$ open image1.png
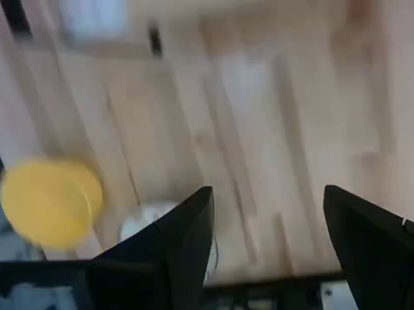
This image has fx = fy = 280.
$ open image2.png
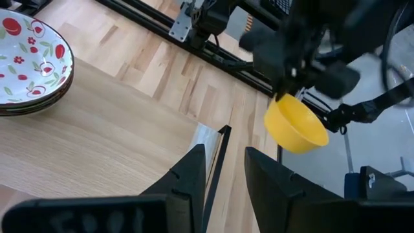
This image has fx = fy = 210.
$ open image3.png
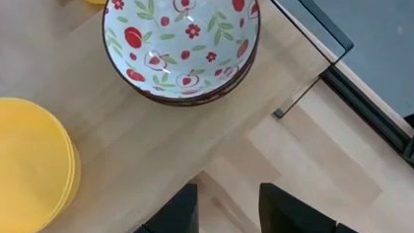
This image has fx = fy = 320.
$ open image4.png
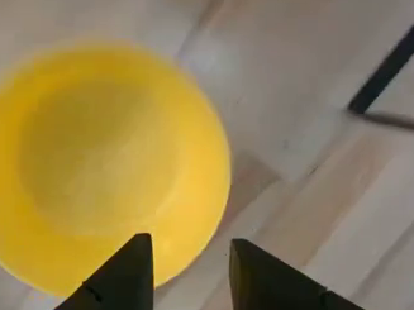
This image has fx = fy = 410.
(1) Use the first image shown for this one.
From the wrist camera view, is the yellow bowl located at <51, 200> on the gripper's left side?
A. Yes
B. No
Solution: A
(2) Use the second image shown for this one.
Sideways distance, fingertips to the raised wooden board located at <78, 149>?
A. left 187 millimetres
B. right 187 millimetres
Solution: A
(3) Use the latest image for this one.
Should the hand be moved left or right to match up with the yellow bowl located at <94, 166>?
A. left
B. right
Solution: A
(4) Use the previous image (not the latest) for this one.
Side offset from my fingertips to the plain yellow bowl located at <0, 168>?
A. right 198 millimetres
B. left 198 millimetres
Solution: B
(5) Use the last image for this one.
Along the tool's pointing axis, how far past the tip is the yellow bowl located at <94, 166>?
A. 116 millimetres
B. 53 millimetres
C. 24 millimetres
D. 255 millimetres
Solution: A
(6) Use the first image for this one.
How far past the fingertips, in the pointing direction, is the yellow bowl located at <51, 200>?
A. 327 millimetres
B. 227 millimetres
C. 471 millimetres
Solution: B
